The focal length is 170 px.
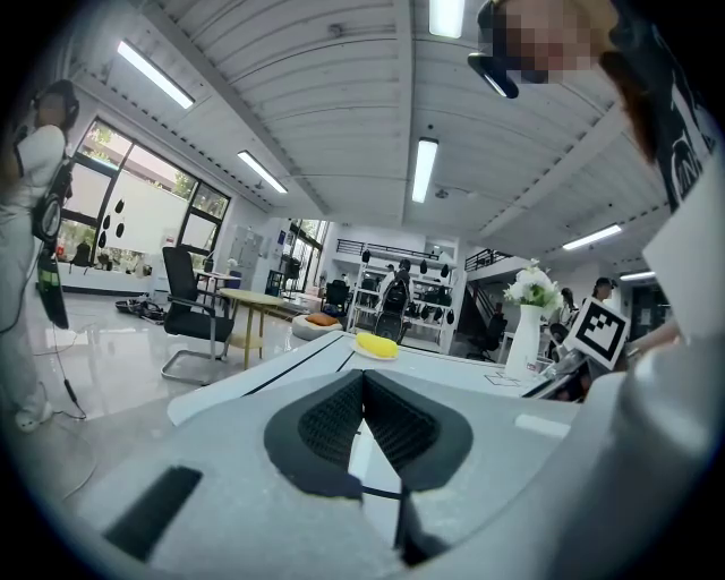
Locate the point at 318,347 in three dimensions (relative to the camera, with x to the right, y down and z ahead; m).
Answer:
(-0.115, 0.166, 0.441)

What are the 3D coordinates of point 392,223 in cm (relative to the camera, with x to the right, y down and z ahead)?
(74.2, -148.6, 388.9)

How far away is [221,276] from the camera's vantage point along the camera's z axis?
2149 millimetres

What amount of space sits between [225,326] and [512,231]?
4917mm

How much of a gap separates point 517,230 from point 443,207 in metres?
1.717

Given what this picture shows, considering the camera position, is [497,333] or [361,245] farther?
[361,245]

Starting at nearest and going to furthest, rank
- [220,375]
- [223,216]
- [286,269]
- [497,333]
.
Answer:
[220,375] < [497,333] < [223,216] < [286,269]

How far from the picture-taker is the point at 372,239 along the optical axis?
4.834 m

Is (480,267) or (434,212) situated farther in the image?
(480,267)

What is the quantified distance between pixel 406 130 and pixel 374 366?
2.124 meters

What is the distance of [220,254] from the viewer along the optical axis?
3.275 m

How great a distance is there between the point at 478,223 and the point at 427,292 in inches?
75.17

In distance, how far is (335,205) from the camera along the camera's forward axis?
386.0 centimetres

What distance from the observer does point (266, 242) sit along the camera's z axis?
169.08 inches

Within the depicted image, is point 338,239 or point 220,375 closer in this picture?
point 220,375

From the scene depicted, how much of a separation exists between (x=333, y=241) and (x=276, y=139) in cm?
331.4

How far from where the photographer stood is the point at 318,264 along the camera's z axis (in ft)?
16.536

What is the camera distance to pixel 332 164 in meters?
2.452

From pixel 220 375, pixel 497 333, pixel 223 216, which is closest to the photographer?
pixel 220 375

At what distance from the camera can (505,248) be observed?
10.972 feet

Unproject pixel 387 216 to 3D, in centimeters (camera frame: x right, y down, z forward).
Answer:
(63.7, -165.3, 388.1)

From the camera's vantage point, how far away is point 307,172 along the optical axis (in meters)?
2.740

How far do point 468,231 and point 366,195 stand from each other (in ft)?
8.190
